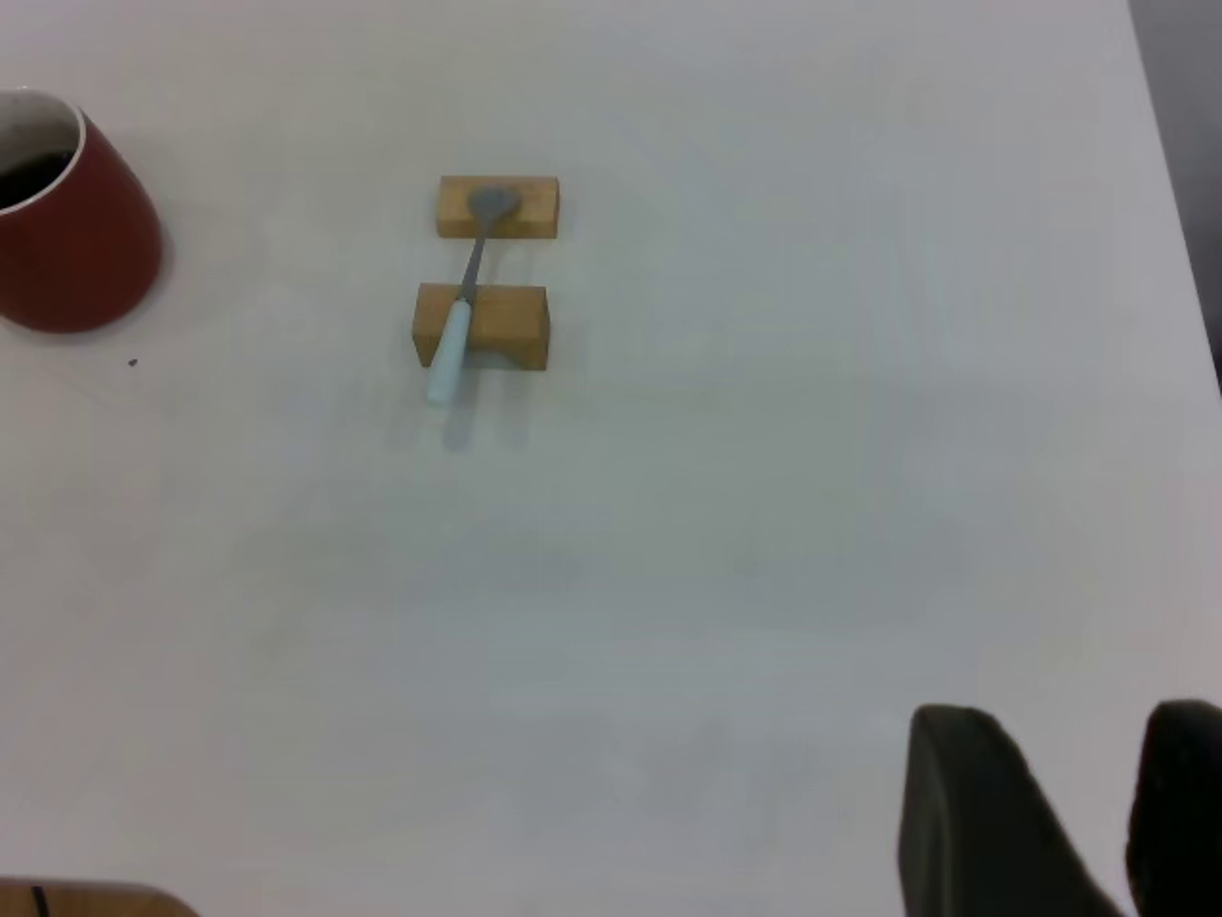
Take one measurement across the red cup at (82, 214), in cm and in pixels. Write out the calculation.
True size ~ 10.6 cm
Edges: (82, 111), (82, 331)
Apparent size = 331 - 111 = 220 px
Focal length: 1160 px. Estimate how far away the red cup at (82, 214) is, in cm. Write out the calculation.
Depth = focal length * true size / apparent size = 1160 * 10.6 / 220 = 55.9 cm
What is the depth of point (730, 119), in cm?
63.5
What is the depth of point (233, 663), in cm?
49.3
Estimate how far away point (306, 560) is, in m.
0.515
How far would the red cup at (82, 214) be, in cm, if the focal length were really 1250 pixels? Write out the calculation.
Depth = focal length * true size / apparent size = 1250 * 10.6 / 220 = 60.2 cm
